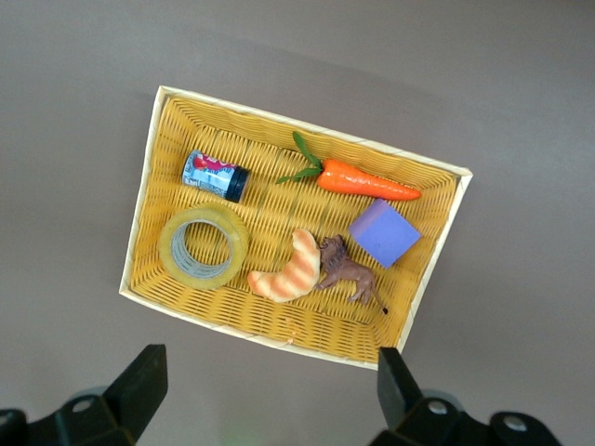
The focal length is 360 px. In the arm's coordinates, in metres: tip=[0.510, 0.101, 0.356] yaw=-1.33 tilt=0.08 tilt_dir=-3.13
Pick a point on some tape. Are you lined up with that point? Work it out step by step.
Tape: pixel (201, 276)
Where the gripper would land: (294, 218)
Offset right in the image ≈ -0.125 m
Offset up in the image ≈ -0.069 m
Image right, in the arm's axes = (cos(yaw), sin(yaw)) = (cos(-1.33), sin(-1.33)) = (0.238, -0.971)
Image up, in the arm's axes = (-sin(yaw), cos(yaw)) = (0.971, 0.238)
Move = offset right × image right + offset up × image up = -0.125 × (0.238, -0.971) + (-0.069) × (0.971, 0.238) = (-0.097, 0.105) m
New position = tip + move = (0.510, 0.101) + (-0.097, 0.105) = (0.413, 0.206) m
Distance to move = √((-0.097)² + 0.105²) = 0.143 m
Lined up (within 0.02 m)? 0.143 ≥ 0.02, so no
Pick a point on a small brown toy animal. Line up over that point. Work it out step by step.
Small brown toy animal: pixel (339, 267)
Where the gripper would land: (294, 218)
Offset right in the image ≈ 0.062 m
Offset up in the image ≈ -0.062 m
Image right, in the arm's axes = (cos(yaw), sin(yaw)) = (cos(-1.33), sin(-1.33)) = (0.238, -0.971)
Image up, in the arm's axes = (-sin(yaw), cos(yaw)) = (0.971, 0.238)
Move = offset right × image right + offset up × image up = 0.062 × (0.238, -0.971) + (-0.062) × (0.971, 0.238) = (-0.045, -0.075) m
New position = tip + move = (0.510, 0.101) + (-0.045, -0.075) = (0.465, 0.026) m
Distance to move = √((-0.045)² + (-0.075)²) = 0.087 m
Lined up already (within 0.02 m)? 0.087 ≥ 0.02, so no
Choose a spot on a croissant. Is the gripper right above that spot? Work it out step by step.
Croissant: pixel (290, 283)
Where the gripper would land: (294, 218)
Offset right in the image ≈ -0.005 m
Offset up in the image ≈ -0.084 m
Image right, in the arm's axes = (cos(yaw), sin(yaw)) = (cos(-1.33), sin(-1.33)) = (0.238, -0.971)
Image up, in the arm's axes = (-sin(yaw), cos(yaw)) = (0.971, 0.238)
Move = offset right × image right + offset up × image up = -0.005 × (0.238, -0.971) + (-0.084) × (0.971, 0.238) = (-0.083, -0.015) m
New position = tip + move = (0.510, 0.101) + (-0.083, -0.015) = (0.427, 0.086) m
Distance to move = √((-0.083)² + (-0.015)²) = 0.084 m
Lined up (within 0.02 m)? 0.084 ≥ 0.02, so no
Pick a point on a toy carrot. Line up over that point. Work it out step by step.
Toy carrot: pixel (339, 177)
Where the gripper would land: (294, 218)
Offset right in the image ≈ 0.060 m
Offset up in the image ≈ 0.060 m
Image right, in the arm's axes = (cos(yaw), sin(yaw)) = (cos(-1.33), sin(-1.33)) = (0.238, -0.971)
Image up, in the arm's axes = (-sin(yaw), cos(yaw)) = (0.971, 0.238)
Move = offset right × image right + offset up × image up = 0.060 × (0.238, -0.971) + 0.060 × (0.971, 0.238) = (0.073, -0.044) m
New position = tip + move = (0.510, 0.101) + (0.073, -0.044) = (0.583, 0.057) m
Distance to move = √(0.073² + (-0.044)²) = 0.085 m
Lined up already (within 0.02 m)? 0.085 ≥ 0.02, so no
